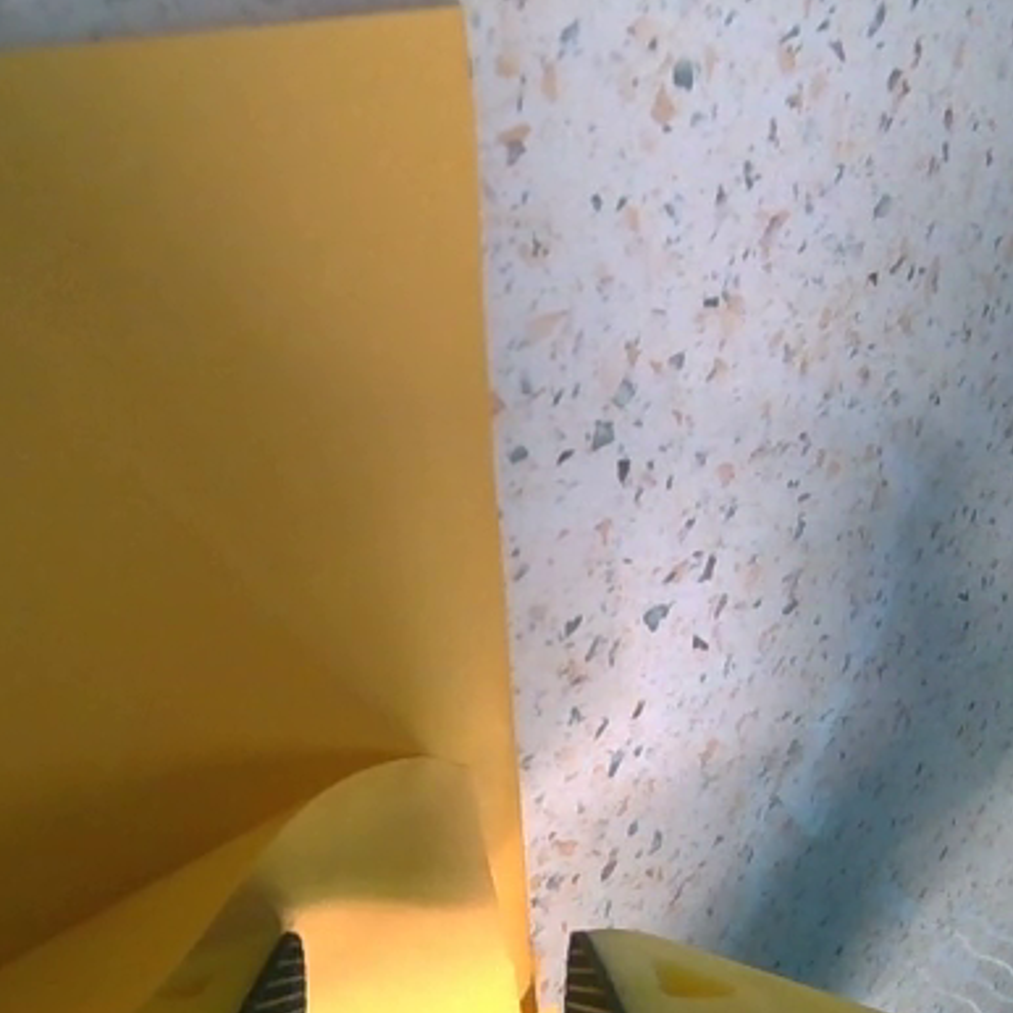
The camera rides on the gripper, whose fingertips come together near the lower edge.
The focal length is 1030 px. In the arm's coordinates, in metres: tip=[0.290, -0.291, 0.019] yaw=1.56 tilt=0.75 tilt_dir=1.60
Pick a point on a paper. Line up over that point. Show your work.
Paper: at (38, 505)
Where the gripper would land: (383, 939)
Offset right in the image ~ -0.025 m
Offset up in the image ~ 0.050 m
Image right, in the arm's axes = (cos(yaw), sin(yaw)) = (cos(1.56), sin(1.56)) = (0.011, 1.000)
Image up, in the arm's axes = (-sin(yaw), cos(yaw)) = (-1.000, 0.011)
Move = offset right * image right + offset up * image up = -0.025 * (0.011, 1.000) + 0.050 * (-1.000, 0.011) = (-0.050, -0.024) m
New position = tip + move = (0.290, -0.291) + (-0.050, -0.024) = (0.240, -0.315) m
Distance to move = sqrt((-0.050)**2 + (-0.024)**2) = 0.055 m
Lined up before moving (within 0.02 m)? 0.055 >= 0.02, so no
